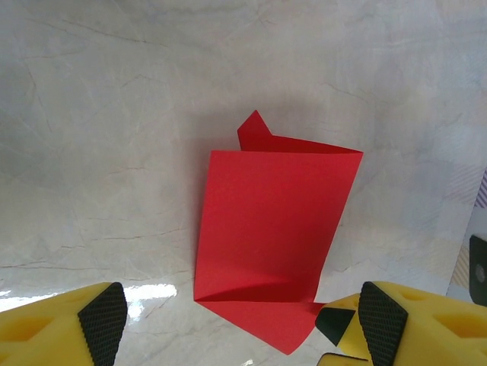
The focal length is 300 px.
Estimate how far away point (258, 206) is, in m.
0.169
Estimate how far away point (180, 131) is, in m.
0.151
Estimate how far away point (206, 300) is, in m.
0.186
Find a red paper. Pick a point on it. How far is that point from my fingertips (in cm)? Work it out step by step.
Where the fingertips would meet: at (241, 297), depth ≈ 9.3 cm
Red paper: at (276, 194), depth ≈ 16.9 cm
Ahead = object depth - fingertip depth = 16.9 - 9.3 = 7.6 cm
Right of the fingertips ≈ 2.0 cm
Down from the fingertips ≈ -2.9 cm
Straight-line distance = √(ahead² + right² + down²) = √(7.6² + 2.0² + (-2.9)²) = 8.4 cm
